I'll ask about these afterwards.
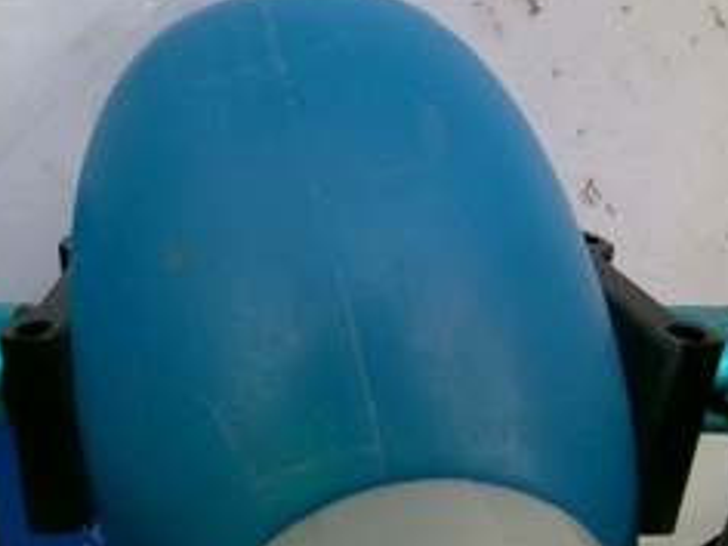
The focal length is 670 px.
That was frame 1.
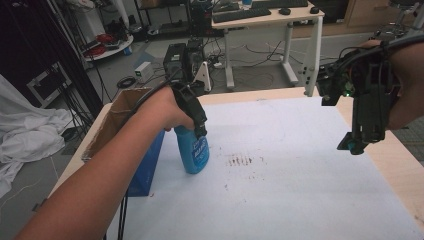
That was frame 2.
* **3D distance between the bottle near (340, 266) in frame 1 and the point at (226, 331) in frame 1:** 1.3 centimetres
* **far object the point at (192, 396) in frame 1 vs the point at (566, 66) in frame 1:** the point at (566, 66) in frame 1
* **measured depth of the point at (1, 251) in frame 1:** 20.2 centimetres
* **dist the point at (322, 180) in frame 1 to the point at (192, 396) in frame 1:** 2.6 centimetres
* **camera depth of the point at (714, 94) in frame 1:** 23.6 centimetres
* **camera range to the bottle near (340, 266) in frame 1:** 6.9 centimetres
